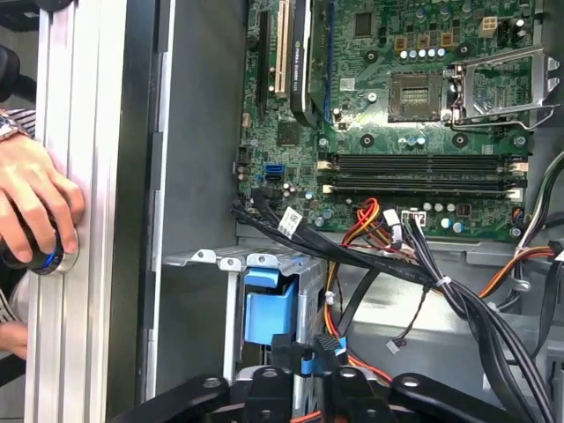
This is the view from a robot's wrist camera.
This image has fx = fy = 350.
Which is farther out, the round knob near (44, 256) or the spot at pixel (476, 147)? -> round knob near (44, 256)
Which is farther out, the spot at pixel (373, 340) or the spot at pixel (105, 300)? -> spot at pixel (105, 300)
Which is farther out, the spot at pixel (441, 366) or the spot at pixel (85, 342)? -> spot at pixel (85, 342)
